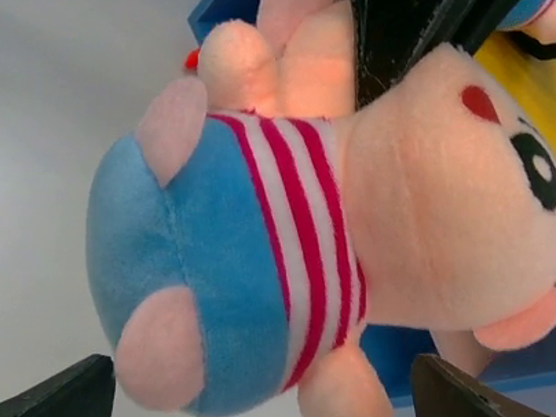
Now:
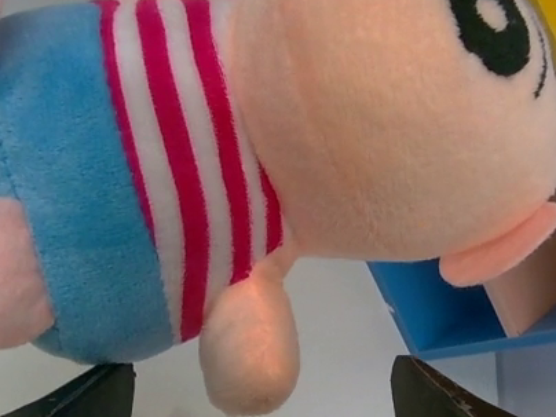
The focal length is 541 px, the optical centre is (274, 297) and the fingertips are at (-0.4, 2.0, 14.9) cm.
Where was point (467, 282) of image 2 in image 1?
[500, 346]
